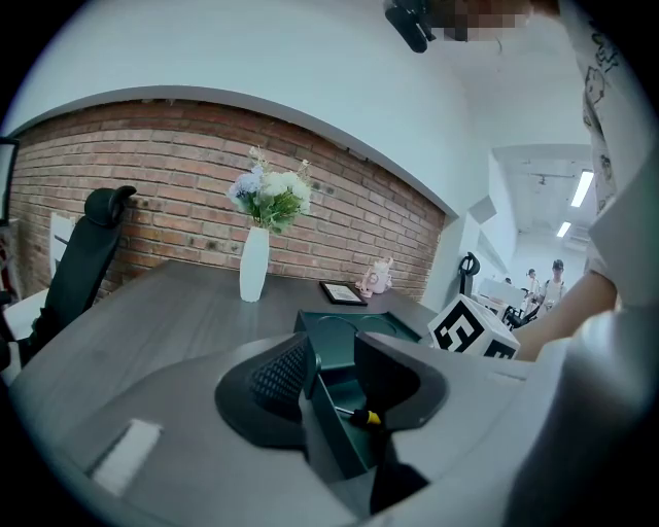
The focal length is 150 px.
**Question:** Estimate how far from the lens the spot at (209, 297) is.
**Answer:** 0.362 metres

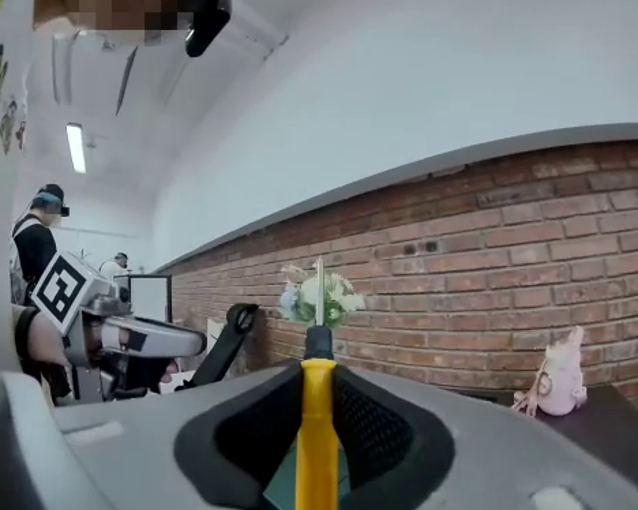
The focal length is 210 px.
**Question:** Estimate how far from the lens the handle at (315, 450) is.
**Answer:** 0.084 metres

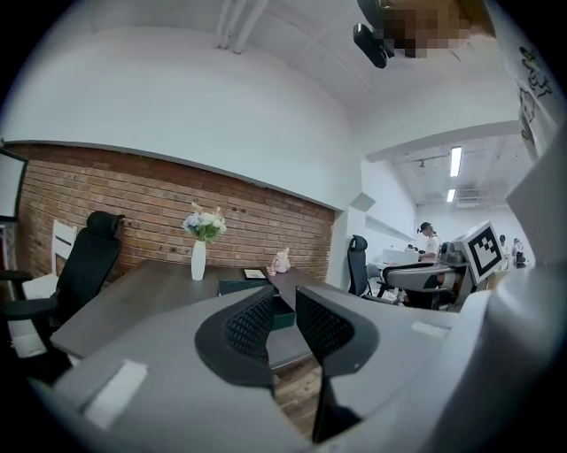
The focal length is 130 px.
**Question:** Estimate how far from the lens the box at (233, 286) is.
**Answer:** 0.519 metres

